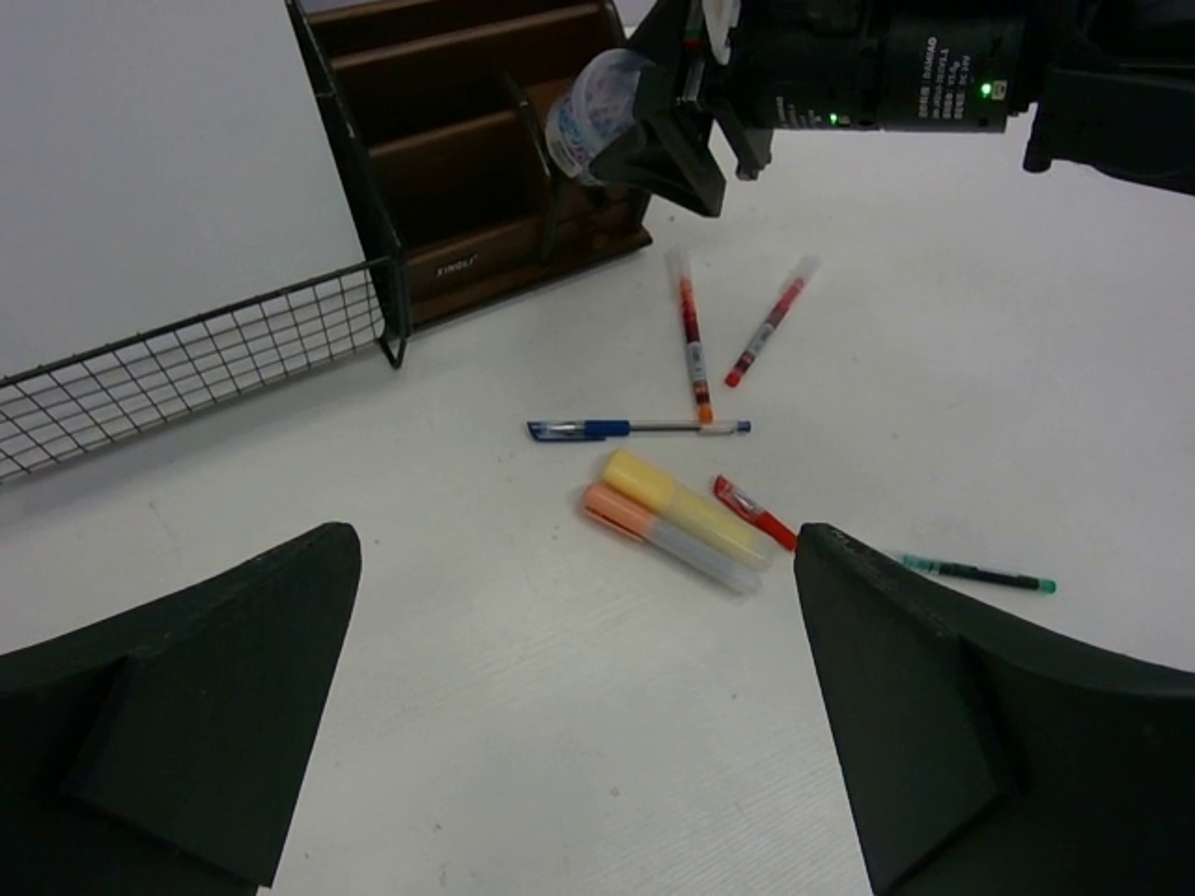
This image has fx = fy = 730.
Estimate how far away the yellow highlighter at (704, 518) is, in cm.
45.2
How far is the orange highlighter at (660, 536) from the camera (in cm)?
43.5
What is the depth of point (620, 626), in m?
0.423
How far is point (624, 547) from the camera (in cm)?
44.2
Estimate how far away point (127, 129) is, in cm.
30.4
